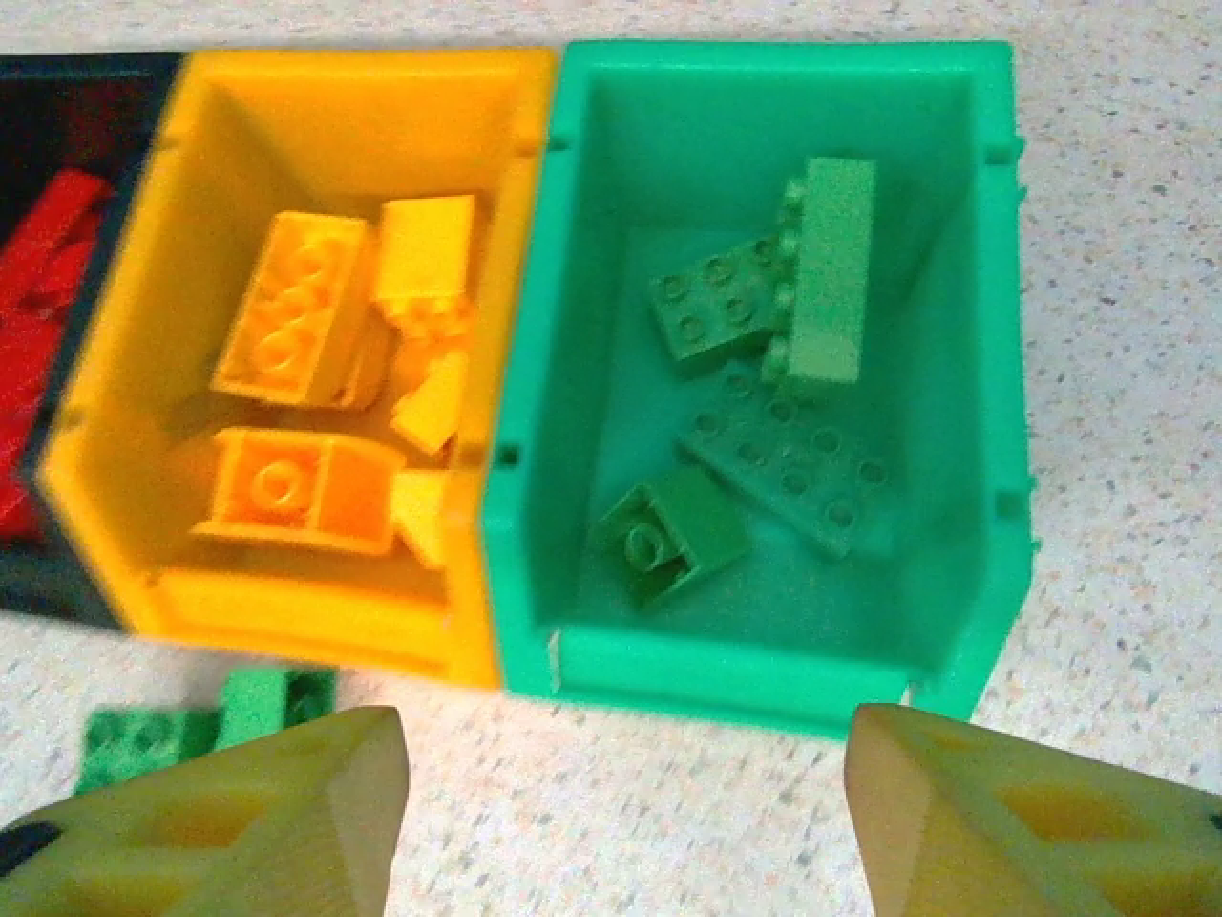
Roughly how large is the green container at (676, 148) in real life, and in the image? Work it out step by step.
Physical size ≈ 18.2 cm
Edges: (756, 722), (760, 44)
Size in the image = √((760 - 756)² + (722 - 44)²) = 678 px
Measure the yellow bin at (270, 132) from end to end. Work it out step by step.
Physical size ≈ 18.1 cm
Edges: (262, 650), (316, 52)
Size in the image = √((316 - 262)² + (650 - 52)²) = 600 px
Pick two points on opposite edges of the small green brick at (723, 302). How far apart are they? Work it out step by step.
Physical size ≈ 3.4 cm
Edges: (708, 259), (742, 354)
Size in the image = √((742 - 708)² + (354 - 259)²) = 101 px
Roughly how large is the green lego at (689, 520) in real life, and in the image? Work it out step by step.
Physical size ≈ 3.8 cm
Edges: (621, 562), (727, 498)
Size in the image = √((727 - 621)² + (562 - 498)²) = 124 px
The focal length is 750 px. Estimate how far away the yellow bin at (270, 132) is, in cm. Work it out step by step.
Depth = focal length × physical size / size in the image = 750 × 18.1 / 600 = 22.6 cm
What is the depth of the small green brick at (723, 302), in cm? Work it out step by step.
Depth = focal length × physical size / size in the image = 750 × 3.4 / 101 = 25.2 cm
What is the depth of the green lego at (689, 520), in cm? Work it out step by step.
Depth = focal length × physical size / size in the image = 750 × 3.8 / 124 = 23.0 cm
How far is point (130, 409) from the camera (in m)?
0.21
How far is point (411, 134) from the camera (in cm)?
24.1
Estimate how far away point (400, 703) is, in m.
0.25
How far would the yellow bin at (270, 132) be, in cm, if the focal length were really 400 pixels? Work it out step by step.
Depth = focal length × physical size / size in the image = 400 × 18.1 / 600 = 12.1 cm
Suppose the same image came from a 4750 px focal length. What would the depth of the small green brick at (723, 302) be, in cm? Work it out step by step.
Depth = focal length × physical size / size in the image = 4750 × 3.4 / 101 = 159.9 cm
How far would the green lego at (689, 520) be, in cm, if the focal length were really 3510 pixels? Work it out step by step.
Depth = focal length × physical size / size in the image = 3510 × 3.8 / 124 = 107.6 cm
